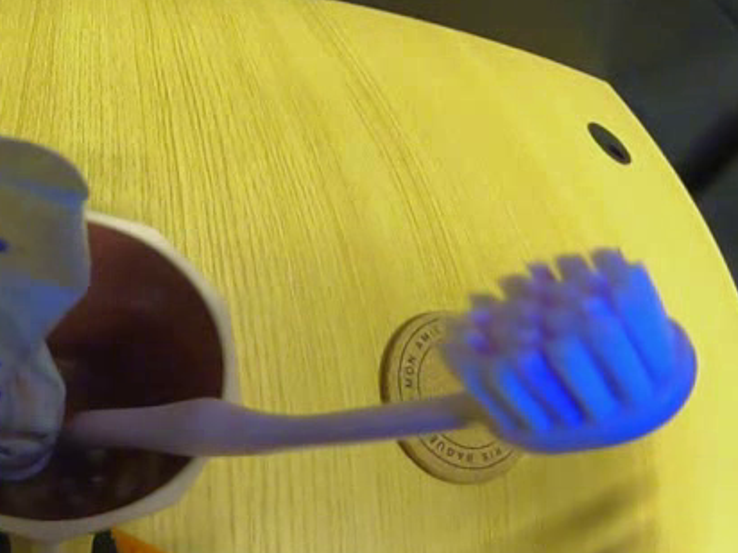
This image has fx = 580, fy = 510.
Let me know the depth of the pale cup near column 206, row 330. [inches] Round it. Estimated at 5 in.
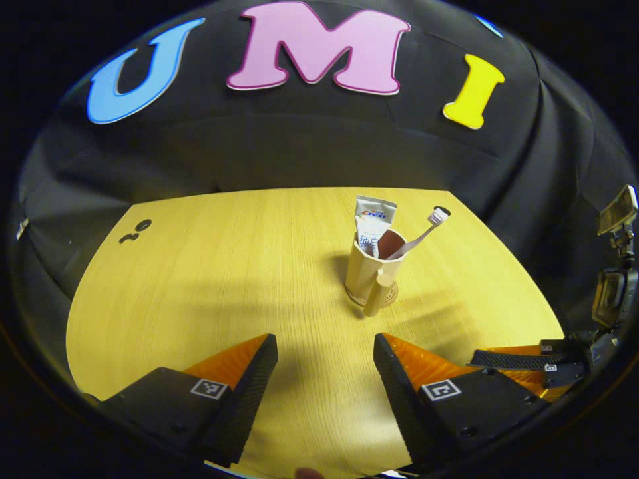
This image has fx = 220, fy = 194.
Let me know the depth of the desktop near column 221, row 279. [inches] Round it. Estimated at 13 in.
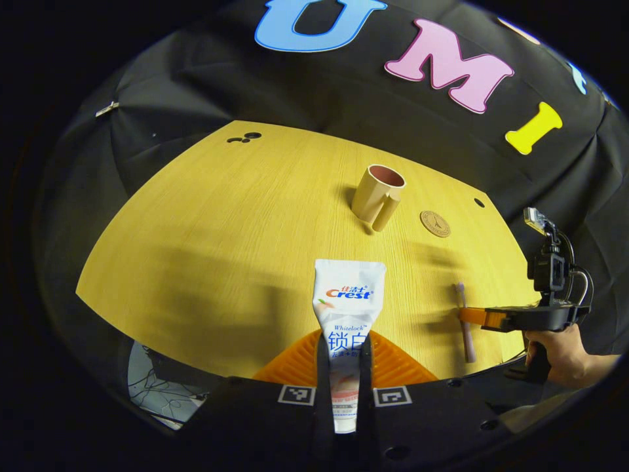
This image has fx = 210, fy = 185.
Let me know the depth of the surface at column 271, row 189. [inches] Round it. Estimated at 16 in.
